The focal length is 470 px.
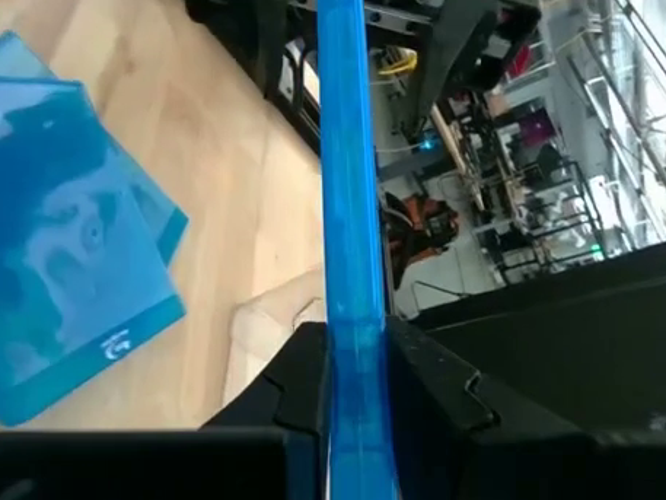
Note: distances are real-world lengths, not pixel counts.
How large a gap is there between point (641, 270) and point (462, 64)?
3161 mm

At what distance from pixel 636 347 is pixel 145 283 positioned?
2.739m

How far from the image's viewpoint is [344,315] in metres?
0.093

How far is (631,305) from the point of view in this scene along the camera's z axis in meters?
2.683

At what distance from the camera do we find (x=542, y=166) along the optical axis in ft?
17.328

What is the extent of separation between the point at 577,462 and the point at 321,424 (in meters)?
0.034

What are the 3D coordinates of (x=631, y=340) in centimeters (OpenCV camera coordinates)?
(153.4, 46.6, 249.4)

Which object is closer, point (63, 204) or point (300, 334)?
point (300, 334)

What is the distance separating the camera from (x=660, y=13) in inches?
185.26

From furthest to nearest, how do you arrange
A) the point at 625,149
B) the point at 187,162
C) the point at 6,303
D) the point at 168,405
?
the point at 625,149 → the point at 187,162 → the point at 168,405 → the point at 6,303

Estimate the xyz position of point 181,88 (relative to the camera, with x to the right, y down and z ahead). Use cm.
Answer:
(-14.4, -15.3, 44.2)

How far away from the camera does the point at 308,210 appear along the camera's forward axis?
613 millimetres

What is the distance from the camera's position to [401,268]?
10.951ft

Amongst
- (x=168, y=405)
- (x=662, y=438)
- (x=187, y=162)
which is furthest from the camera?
(x=187, y=162)

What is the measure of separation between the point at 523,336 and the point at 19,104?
297.0 centimetres

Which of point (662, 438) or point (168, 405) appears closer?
point (662, 438)

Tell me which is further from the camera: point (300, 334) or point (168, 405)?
point (168, 405)

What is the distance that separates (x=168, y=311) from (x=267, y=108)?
0.359 meters

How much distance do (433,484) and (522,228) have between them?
5.586 metres

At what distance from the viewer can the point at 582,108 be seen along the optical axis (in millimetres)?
5306

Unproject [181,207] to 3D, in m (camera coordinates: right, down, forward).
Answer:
(-0.128, -0.035, 0.392)

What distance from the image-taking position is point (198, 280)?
38.5 cm

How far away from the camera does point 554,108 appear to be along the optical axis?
5424 mm
